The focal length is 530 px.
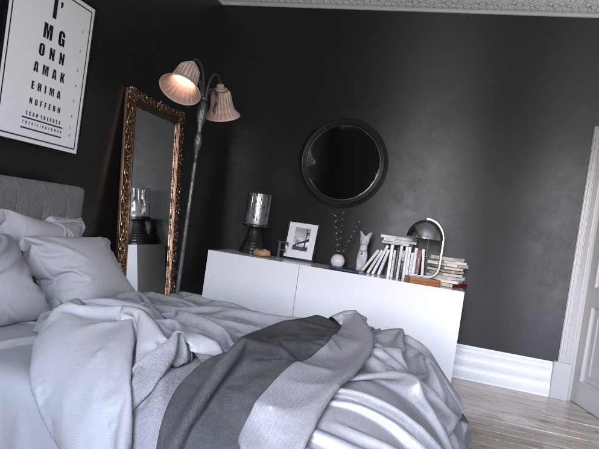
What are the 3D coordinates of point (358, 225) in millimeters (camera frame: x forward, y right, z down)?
(5471, 598, 7)

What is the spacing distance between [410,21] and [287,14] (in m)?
1.30

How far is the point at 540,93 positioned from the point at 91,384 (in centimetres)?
476

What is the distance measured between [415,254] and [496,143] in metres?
1.34

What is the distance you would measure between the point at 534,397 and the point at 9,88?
15.9 feet

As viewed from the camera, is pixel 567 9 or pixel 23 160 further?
pixel 567 9

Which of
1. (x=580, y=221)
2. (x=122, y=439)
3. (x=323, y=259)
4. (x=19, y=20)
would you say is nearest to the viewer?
(x=122, y=439)

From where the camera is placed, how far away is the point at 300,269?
4932 millimetres

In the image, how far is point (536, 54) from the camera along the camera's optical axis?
5.10m

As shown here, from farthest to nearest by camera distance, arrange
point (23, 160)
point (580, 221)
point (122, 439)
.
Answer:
point (580, 221) → point (23, 160) → point (122, 439)

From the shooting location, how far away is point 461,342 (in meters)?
5.18

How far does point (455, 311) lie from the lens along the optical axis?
4.58 meters

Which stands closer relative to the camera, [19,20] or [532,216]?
[19,20]

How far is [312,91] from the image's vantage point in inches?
222

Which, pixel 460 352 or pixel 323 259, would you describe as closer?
pixel 460 352

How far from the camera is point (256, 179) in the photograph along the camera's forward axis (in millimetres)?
5770

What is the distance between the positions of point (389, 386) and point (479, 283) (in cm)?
320

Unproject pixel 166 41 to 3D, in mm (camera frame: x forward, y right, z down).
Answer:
(4938, -1224, -1683)

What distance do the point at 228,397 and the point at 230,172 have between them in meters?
4.27

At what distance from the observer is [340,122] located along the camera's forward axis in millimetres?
5499

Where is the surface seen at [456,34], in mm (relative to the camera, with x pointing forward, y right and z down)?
(5290, 1543, -1861)

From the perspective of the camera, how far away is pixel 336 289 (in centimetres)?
484

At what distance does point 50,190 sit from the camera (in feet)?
11.6
